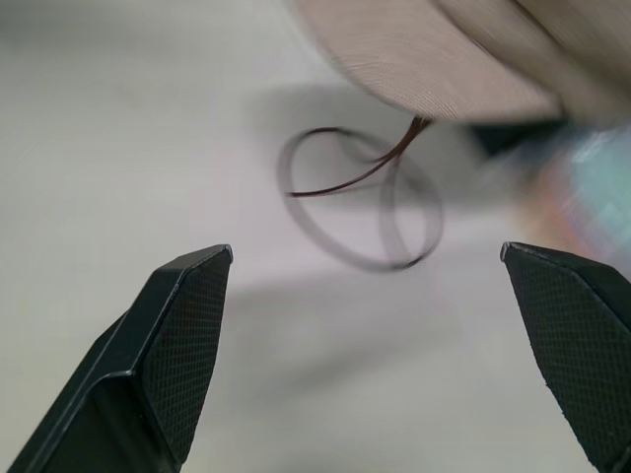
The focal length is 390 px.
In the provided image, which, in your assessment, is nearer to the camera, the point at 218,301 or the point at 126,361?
the point at 126,361

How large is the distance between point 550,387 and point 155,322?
0.085m

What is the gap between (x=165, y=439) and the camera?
0.221 ft

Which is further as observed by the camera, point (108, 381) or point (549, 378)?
point (549, 378)

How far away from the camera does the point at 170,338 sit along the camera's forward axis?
68mm

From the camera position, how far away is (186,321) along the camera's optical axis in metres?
0.075

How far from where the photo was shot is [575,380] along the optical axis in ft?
0.253

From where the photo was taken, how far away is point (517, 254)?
10.1cm

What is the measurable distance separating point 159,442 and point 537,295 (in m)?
0.086

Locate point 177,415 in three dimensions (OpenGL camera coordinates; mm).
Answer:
(-24, -33, -71)

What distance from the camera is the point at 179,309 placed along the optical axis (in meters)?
0.072

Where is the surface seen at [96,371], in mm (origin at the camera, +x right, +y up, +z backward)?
(-33, -21, -60)

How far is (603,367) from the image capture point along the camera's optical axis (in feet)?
0.227

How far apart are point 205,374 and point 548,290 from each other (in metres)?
0.079

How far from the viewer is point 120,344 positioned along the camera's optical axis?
6.3 cm
